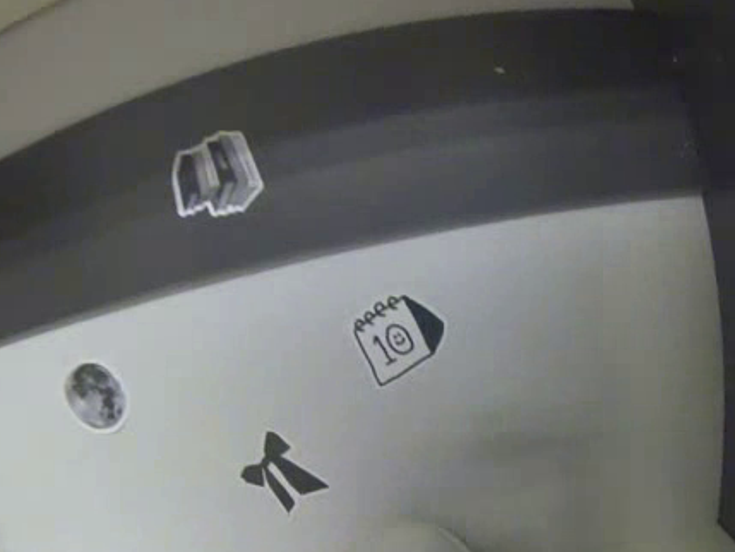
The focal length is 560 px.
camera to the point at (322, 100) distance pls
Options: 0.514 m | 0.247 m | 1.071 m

0.247 m

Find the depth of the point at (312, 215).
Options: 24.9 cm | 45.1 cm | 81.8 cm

24.9 cm

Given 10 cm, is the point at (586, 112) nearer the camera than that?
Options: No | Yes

No

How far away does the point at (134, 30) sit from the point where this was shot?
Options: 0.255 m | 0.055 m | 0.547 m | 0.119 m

0.255 m

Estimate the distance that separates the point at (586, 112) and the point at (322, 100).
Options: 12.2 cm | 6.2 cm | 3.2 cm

12.2 cm

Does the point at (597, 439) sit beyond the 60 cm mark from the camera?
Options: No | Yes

No

